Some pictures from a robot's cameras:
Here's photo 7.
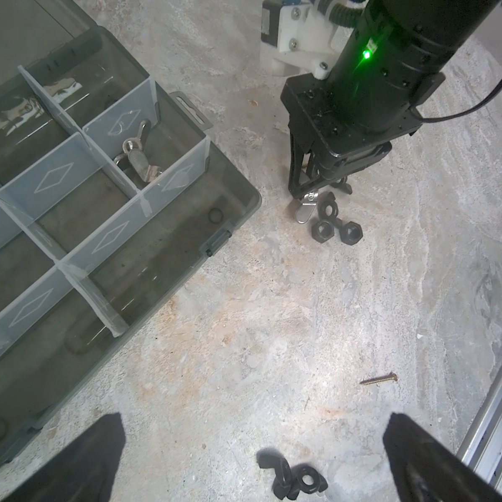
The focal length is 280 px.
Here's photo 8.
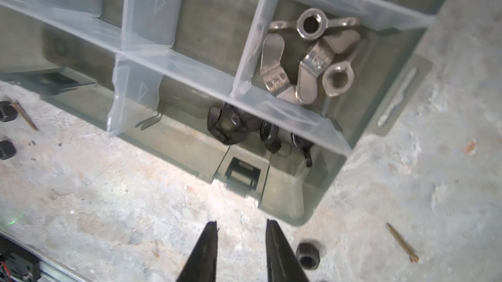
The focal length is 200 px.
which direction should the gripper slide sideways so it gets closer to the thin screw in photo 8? left
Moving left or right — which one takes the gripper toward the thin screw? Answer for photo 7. right
